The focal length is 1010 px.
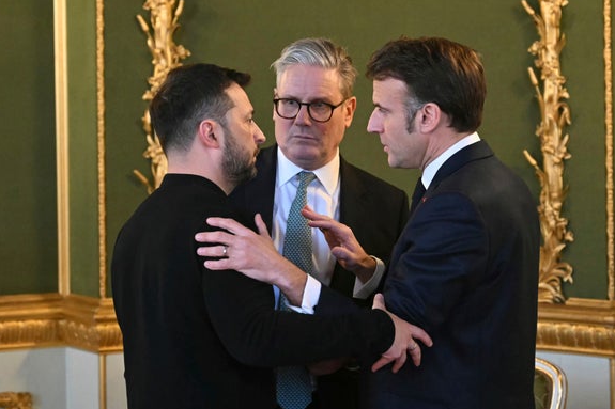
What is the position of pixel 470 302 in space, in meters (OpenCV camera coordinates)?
(0.39, 0.23, 2.39)

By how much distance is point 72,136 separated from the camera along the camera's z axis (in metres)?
4.46

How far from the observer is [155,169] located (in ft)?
14.2

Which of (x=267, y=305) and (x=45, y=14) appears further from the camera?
(x=45, y=14)

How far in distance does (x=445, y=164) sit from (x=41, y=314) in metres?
2.55

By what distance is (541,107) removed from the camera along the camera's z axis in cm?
405

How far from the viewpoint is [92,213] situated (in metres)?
4.35

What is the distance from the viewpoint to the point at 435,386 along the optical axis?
240 centimetres

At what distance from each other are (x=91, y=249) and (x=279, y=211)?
5.30 feet

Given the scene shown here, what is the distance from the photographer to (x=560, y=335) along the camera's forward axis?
156 inches

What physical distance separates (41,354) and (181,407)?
2.35 metres

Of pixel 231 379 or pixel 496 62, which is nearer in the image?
pixel 231 379

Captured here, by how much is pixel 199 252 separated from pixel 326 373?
674 millimetres

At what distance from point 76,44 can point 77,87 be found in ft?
0.61

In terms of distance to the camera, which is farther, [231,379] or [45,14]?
[45,14]

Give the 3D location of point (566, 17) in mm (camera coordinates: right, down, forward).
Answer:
(1031, -745, 3999)

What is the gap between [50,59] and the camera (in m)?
4.50

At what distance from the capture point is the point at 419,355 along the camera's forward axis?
2.40 meters

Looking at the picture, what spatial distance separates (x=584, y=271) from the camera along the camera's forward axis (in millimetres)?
3969

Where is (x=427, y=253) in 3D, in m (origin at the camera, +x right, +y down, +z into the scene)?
(0.28, 0.11, 2.35)

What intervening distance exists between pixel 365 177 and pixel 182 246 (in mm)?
1028
